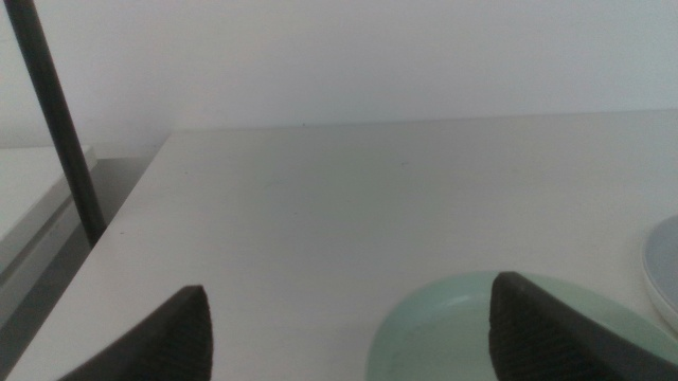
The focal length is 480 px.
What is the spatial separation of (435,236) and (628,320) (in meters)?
0.15

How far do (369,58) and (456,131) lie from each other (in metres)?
0.14

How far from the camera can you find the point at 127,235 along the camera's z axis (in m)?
0.43

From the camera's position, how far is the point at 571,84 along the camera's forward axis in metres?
0.61

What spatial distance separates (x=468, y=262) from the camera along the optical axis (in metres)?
0.38

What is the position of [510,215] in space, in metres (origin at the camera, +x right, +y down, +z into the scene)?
(0.154, 0.022, 0.432)

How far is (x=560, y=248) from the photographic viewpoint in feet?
1.27

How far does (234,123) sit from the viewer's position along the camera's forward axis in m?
0.63

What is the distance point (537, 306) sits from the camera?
9.6 centimetres

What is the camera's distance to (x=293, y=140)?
1.966 ft

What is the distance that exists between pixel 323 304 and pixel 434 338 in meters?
0.08

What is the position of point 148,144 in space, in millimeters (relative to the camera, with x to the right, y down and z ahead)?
(-251, -61, 638)

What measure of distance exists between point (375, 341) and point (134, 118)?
0.47m

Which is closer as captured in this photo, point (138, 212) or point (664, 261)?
point (664, 261)

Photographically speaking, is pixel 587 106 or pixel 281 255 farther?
pixel 587 106

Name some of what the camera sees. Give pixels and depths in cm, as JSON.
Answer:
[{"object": "dark pole", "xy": [58, 127], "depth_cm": 37.7}]

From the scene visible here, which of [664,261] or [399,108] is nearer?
[664,261]

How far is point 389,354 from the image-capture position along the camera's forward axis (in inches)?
11.75
